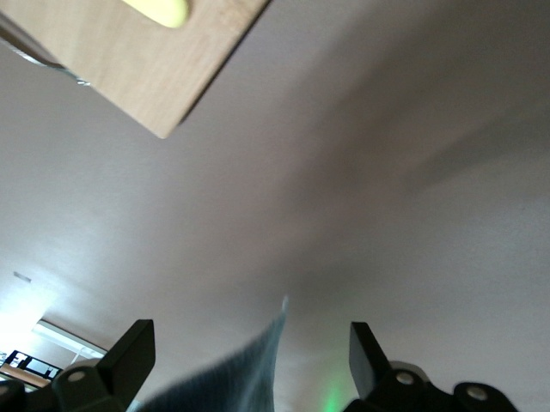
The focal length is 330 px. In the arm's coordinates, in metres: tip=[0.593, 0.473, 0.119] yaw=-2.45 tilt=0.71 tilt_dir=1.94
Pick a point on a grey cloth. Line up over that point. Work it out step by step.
Grey cloth: at (232, 383)
Spot straight below the gripper: (303, 176)
Gap right in the picture ≈ -0.005 m
Gap up in the picture ≈ -0.012 m
Picture right, in the arm's axes = (cos(yaw), sin(yaw)) = (cos(-2.45), sin(-2.45)) = (-0.770, -0.638)
Picture up, in the arm's axes = (-sin(yaw), cos(yaw)) = (0.638, -0.770)
Move = gap right × picture right + gap up × picture up = -0.005 × (-0.770, -0.638) + (-0.012) × (0.638, -0.770) = (-0.004, 0.012) m
New position = tip + move = (0.593, 0.473) + (-0.004, 0.012) = (0.589, 0.485) m
Distance to move = √((-0.004)² + 0.012²) = 0.013 m
Lined up already (within 0.02 m)? 0.013 < 0.02, so yes
